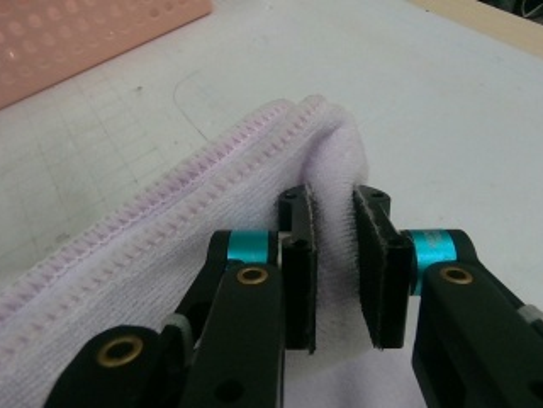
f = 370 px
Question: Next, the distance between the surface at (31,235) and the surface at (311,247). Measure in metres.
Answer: 0.229

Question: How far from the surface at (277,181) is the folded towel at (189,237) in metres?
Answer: 0.039

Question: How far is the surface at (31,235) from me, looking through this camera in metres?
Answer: 0.241

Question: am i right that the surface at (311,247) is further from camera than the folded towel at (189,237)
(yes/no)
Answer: no

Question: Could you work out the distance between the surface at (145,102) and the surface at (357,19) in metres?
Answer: 0.200

